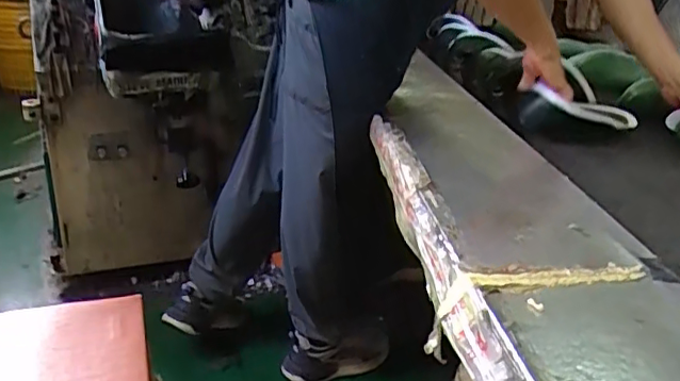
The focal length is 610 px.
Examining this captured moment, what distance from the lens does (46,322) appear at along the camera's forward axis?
0.82 meters

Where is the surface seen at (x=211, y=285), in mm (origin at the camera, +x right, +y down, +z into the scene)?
(-313, 232, 1498)

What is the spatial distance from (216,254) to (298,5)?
2.099ft

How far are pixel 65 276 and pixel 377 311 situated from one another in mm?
948

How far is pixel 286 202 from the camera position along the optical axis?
1438 mm

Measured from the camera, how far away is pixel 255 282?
189.0 cm

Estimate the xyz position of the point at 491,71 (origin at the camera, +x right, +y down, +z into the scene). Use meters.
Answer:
(0.374, -0.293, 1.516)

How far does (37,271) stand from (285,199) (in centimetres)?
99.9

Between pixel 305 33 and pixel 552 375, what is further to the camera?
pixel 305 33

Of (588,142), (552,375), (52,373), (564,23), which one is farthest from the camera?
(564,23)

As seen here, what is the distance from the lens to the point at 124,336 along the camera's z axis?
825mm

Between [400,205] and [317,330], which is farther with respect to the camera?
[317,330]

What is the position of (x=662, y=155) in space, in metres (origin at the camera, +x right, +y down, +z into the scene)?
(0.622, -0.067, 1.186)

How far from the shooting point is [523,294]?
0.62m

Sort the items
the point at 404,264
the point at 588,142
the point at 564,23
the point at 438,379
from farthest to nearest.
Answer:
the point at 564,23 > the point at 404,264 > the point at 438,379 > the point at 588,142

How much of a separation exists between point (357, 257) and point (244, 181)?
0.34 m

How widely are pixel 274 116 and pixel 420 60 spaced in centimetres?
40.1

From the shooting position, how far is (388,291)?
1.66m

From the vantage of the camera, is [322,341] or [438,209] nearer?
[438,209]

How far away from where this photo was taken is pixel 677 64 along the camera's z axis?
1214mm

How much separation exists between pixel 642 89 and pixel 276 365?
1078mm

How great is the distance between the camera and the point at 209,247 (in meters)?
1.57

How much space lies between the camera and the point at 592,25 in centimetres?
237.3
